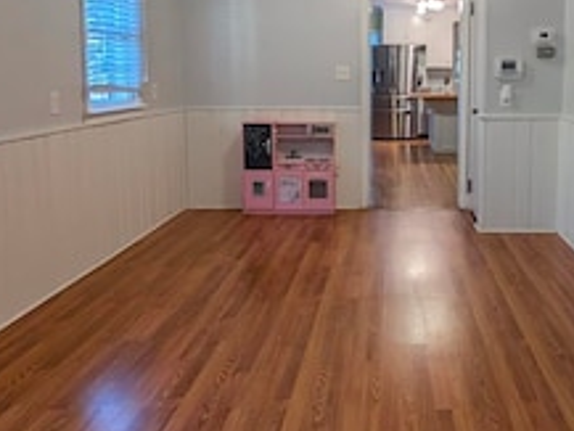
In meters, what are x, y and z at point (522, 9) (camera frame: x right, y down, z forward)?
(1.86, -1.63, 4.84)

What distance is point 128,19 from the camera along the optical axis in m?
5.02

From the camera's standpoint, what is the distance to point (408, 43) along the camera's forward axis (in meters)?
11.9

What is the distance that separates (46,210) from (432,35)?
31.6 ft

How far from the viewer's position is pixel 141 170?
5.34 meters

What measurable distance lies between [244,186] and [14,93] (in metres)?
2.87

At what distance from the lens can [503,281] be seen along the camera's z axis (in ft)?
13.3

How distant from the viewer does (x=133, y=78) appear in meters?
5.22

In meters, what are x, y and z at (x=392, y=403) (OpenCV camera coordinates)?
(0.44, 0.73, 2.69)

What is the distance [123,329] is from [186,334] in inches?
13.7

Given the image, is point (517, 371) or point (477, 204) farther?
point (477, 204)

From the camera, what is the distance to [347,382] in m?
2.87

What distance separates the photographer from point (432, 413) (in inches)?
102

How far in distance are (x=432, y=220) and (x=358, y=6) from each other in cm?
208

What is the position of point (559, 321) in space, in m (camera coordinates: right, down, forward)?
(1.45, 0.54, 3.43)

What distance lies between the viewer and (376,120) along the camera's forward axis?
37.8 feet

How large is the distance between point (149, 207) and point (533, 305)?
317cm

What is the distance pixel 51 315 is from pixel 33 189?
695 mm

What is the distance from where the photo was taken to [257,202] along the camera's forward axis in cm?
617
